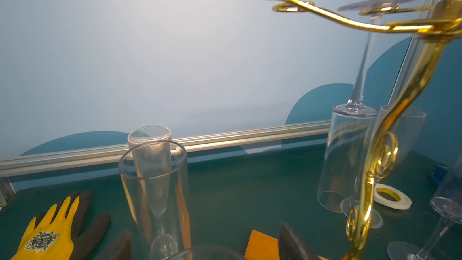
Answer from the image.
- State the gripper-frame displacement from the fingertips to the yellow glove near 53,248. Answer in centimeters.
- The yellow glove near 53,248 is 23.3 cm to the left, 20.3 cm down and 12.9 cm forward.
